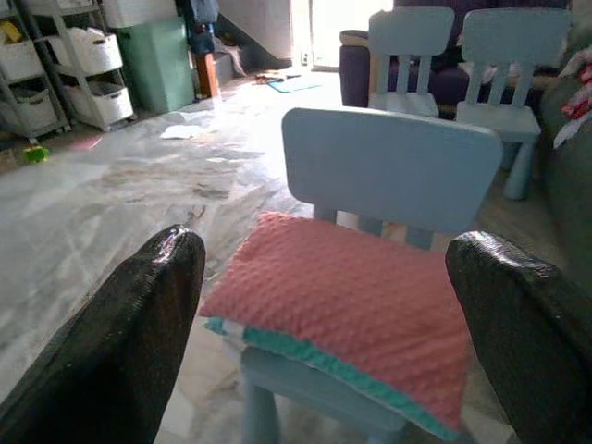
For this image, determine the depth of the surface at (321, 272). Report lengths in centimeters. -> 59 cm
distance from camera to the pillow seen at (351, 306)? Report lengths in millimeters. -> 545 mm
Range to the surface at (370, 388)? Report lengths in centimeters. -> 57 cm
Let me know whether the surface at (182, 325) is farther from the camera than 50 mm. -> yes
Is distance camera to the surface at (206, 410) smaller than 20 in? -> no
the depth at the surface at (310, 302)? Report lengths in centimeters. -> 56 cm
